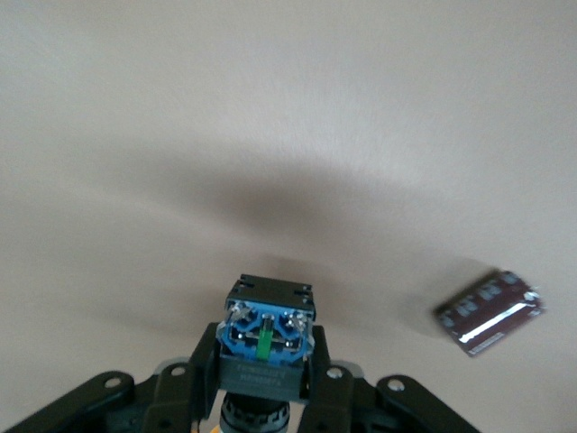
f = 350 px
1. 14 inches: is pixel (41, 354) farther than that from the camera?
No
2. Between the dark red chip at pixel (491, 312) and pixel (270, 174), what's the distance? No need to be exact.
6 inches
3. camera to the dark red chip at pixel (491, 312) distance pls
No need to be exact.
8 inches
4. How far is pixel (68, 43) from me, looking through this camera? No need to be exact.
8 inches
